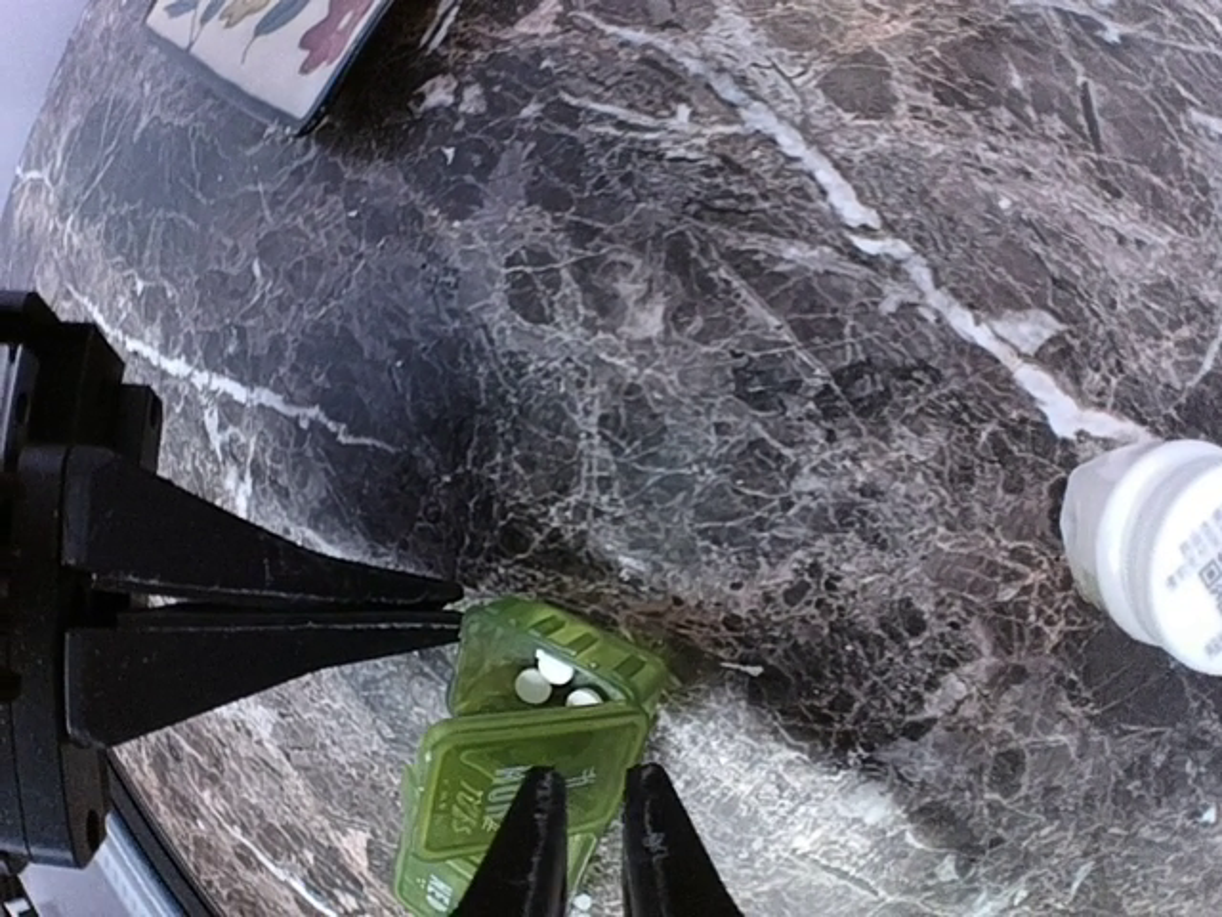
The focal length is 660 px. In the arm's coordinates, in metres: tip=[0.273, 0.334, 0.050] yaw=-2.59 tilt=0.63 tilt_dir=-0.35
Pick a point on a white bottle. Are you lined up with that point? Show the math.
White bottle: at (1142, 505)
Going straight down, the gripper lands at: (595, 792)
Offset right in the picture ≈ 0.077 m
Offset up in the picture ≈ 0.044 m
Picture right, in the arm's axes = (cos(yaw), sin(yaw)) = (cos(-2.59), sin(-2.59)) = (-0.852, -0.524)
Picture up, in the arm's axes = (-sin(yaw), cos(yaw)) = (0.524, -0.852)
Move = offset right × picture right + offset up × picture up = 0.077 × (-0.852, -0.524) + 0.044 × (0.524, -0.852) = (-0.043, -0.078) m
New position = tip + move = (0.273, 0.334) + (-0.043, -0.078) = (0.230, 0.256) m
Distance to move = √((-0.043)² + (-0.078)²) = 0.089 m
Lined up (within 0.02 m)? 0.089 ≥ 0.02, so no
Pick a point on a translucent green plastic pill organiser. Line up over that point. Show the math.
Translucent green plastic pill organiser: at (548, 692)
Going straight down, the gripper lands at: (595, 792)
Offset right in the picture ≈ -0.021 m
Offset up in the picture ≈ 0.007 m
Picture right, in the arm's axes = (cos(yaw), sin(yaw)) = (cos(-2.59), sin(-2.59)) = (-0.852, -0.524)
Picture up, in the arm's axes = (-sin(yaw), cos(yaw)) = (0.524, -0.852)
Move = offset right × picture right + offset up × picture up = -0.021 × (-0.852, -0.524) + 0.007 × (0.524, -0.852) = (0.022, 0.005) m
New position = tip + move = (0.273, 0.334) + (0.022, 0.005) = (0.295, 0.339) m
Distance to move = √(0.022² + 0.005²) = 0.023 m
Already lined up (within 0.02 m)? 0.023 ≥ 0.02, so no
